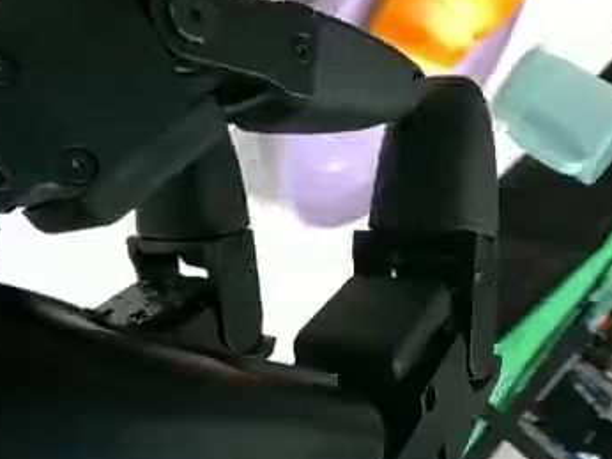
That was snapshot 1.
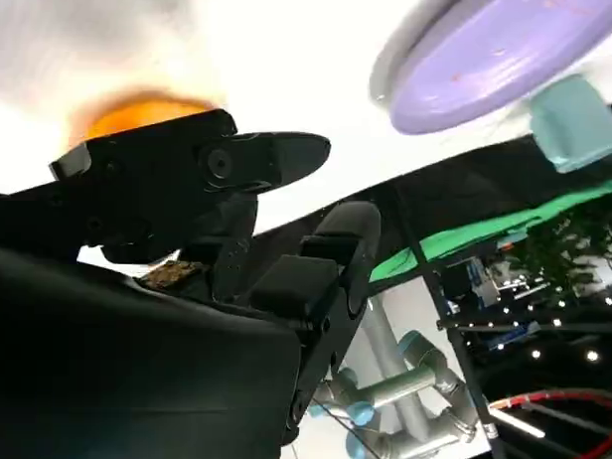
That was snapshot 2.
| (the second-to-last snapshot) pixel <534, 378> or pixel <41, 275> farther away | pixel <534, 378> |
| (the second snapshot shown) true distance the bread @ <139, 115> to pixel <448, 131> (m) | 0.38 |
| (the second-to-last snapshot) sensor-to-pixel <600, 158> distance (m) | 0.51 |
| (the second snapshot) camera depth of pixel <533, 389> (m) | 4.55 |
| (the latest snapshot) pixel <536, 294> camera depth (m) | 4.55 |
